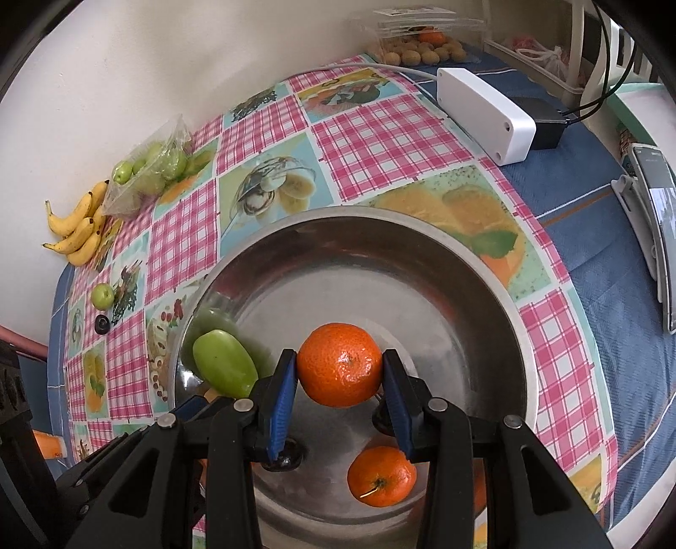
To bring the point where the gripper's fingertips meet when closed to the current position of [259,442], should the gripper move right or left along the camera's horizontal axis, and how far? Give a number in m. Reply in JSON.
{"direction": "left", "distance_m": 0.024}

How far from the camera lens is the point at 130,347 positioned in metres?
0.229

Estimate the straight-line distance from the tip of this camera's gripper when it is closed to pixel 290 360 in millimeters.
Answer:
31

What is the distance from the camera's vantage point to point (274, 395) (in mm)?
83

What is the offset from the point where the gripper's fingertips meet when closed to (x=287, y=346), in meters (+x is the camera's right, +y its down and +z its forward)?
(-0.035, 0.002, 0.044)

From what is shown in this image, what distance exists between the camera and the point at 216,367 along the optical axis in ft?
0.489

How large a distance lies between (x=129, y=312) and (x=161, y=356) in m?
0.101

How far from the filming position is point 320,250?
0.174 m

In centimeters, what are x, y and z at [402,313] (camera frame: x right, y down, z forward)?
(4.0, 1.5, 15.5)

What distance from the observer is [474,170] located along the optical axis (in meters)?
0.173

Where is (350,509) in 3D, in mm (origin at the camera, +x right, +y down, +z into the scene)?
(9, 142, 124)

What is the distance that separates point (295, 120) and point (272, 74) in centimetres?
17.2

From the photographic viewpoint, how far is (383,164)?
0.654 feet

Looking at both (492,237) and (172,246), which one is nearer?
(492,237)

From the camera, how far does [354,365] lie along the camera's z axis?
0.342 feet

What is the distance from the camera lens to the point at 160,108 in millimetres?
285

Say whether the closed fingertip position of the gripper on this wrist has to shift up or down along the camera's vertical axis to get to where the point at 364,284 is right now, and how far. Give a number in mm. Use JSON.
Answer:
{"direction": "up", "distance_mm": 40}

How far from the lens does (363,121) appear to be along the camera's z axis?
0.224 metres

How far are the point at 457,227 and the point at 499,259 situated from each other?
0.037 metres

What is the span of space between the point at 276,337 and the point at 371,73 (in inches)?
13.91

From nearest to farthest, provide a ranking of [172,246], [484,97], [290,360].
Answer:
[290,360] → [484,97] → [172,246]

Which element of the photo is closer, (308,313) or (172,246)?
(308,313)

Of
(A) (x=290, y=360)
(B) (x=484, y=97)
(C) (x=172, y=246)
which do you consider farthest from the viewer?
(C) (x=172, y=246)

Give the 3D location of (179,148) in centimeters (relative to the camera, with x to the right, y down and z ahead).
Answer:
(-22.4, -20.2, 27.7)

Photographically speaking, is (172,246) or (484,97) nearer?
(484,97)

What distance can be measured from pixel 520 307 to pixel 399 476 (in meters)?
0.122

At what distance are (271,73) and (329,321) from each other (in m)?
0.412
